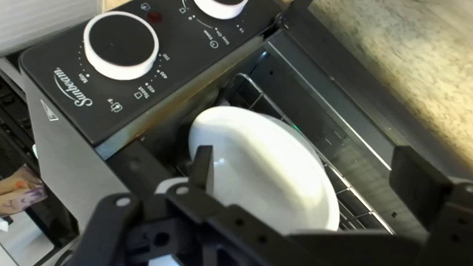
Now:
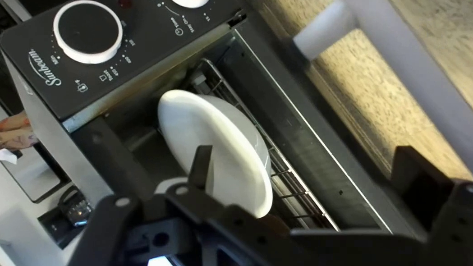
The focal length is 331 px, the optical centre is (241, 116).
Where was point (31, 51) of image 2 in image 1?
[57, 70]
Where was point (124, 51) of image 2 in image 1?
[158, 66]
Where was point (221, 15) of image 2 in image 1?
[254, 26]
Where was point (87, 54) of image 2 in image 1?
[123, 66]
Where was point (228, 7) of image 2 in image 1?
[261, 18]
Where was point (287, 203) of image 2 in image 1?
hidden
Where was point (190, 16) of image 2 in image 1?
[223, 28]
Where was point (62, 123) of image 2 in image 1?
[95, 149]
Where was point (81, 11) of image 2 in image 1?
[113, 22]
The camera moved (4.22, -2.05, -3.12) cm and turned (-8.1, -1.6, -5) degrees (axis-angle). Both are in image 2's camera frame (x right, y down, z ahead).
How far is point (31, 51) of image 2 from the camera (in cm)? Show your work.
Same point in image 1: (57, 70)
Lens distortion: small
Corrected for the turn = (57, 70) rotated by (8.1, 1.6, 5) degrees = (70, 6)
Disparity in y = 6 - 51 = -45 px
Pixels from centre = 6 - 116 = -110 px
Depth = (focal length · move down - pixels from centre · move ahead) / disparity = (331 · (-2.05) - (-110) · (-3.12)) / (-45) = (-678.55 - 343.2) / (-45) = -1021.75 / (-45) = 22.7 cm
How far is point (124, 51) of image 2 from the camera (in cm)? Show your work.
Same point in image 1: (158, 66)
Lens distortion: small
Corrected for the turn = (158, 66) rotated by (8.1, 1.6, 5) degrees = (172, 10)
Disparity in x = 172 - 124 = 48 px
Pixels from centre = 172 - 241 = -69 px
Depth = (focal length · move right - pixels from centre · move ahead) / disparity = (331 · 4.22 - (-69) · (-3.12)) / 48 = (1396.82 - 215.28) / 48 = 1181.54 / 48 = 24.6 cm
